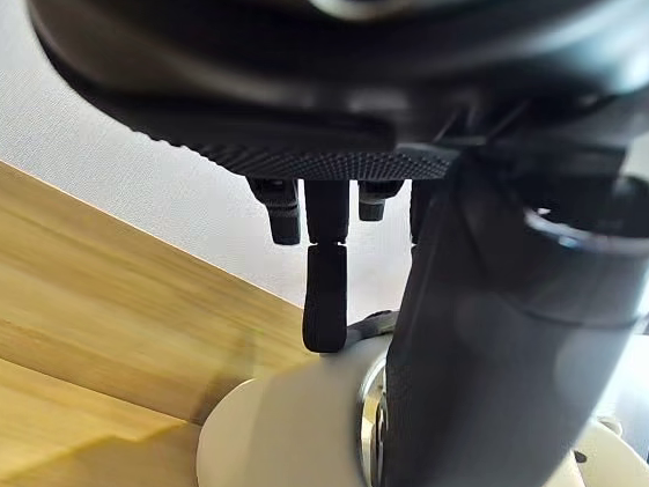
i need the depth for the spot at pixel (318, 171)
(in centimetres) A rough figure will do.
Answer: Roughly 8cm.
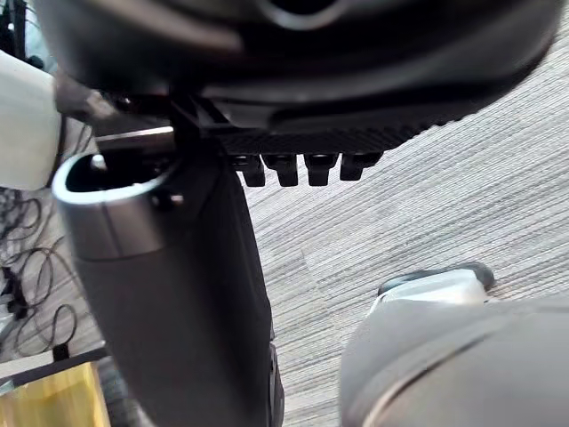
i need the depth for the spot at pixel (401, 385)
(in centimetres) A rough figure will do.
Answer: Roughly 16cm.
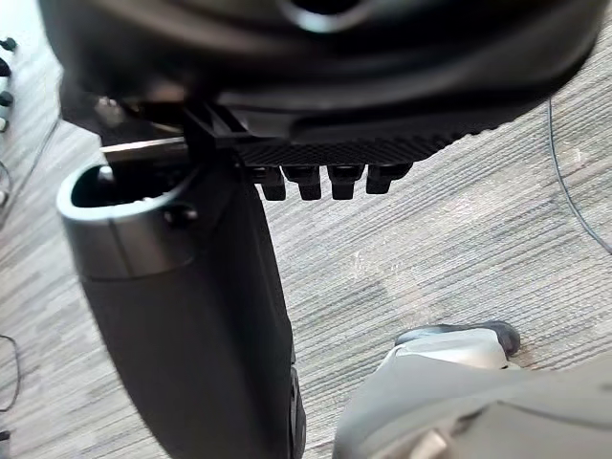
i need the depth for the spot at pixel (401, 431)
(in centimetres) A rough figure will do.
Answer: Roughly 9cm.
